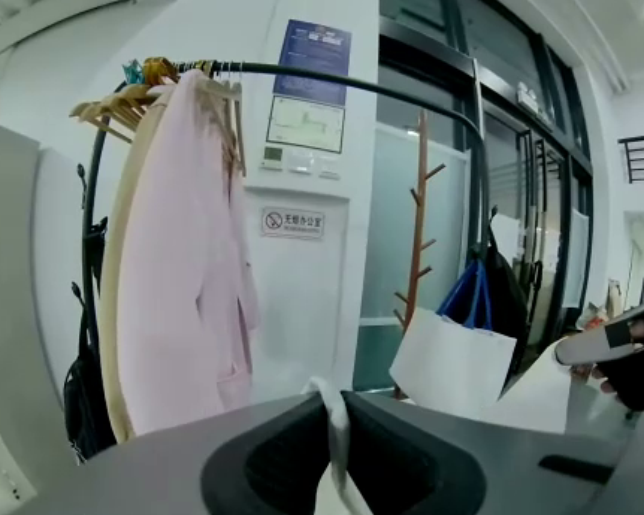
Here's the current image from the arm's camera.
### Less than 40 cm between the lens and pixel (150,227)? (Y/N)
Y.

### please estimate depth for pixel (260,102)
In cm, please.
80.4 cm.

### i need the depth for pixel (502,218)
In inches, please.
60.0 in.

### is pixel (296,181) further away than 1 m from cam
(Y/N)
N.

